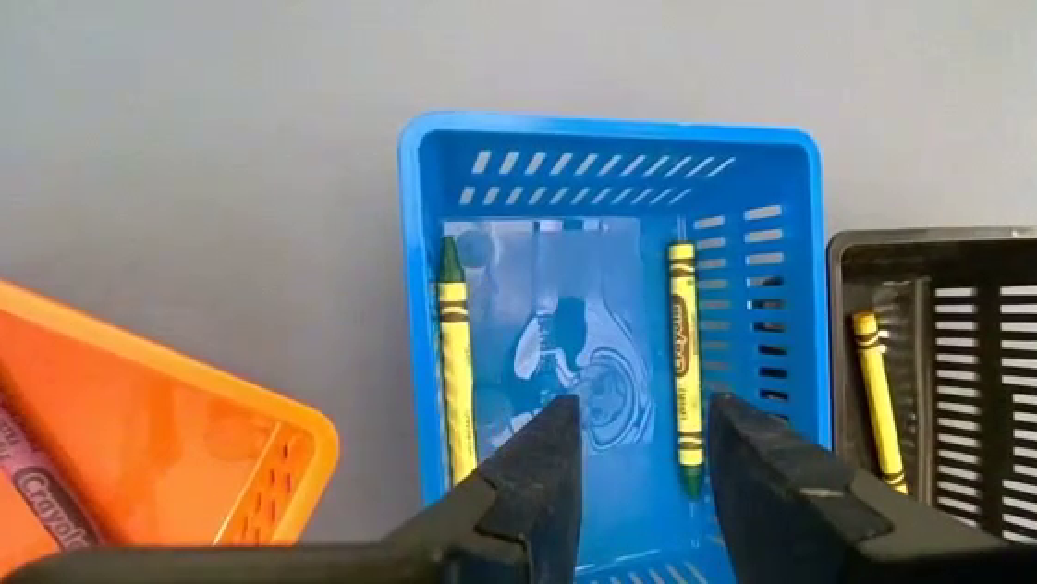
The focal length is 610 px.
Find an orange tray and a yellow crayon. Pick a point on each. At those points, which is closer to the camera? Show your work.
Orange tray: at (195, 459), depth ~ 16.6 cm
Yellow crayon: at (684, 307), depth ~ 20.9 cm
Depths: 16.6 < 20.9
Closer: orange tray
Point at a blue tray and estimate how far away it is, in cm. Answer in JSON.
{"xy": [564, 196], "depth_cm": 18.6}
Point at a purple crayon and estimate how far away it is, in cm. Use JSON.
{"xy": [60, 507], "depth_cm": 14.8}
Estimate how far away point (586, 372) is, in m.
0.20
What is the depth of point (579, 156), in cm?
15.6
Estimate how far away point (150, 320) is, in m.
0.16
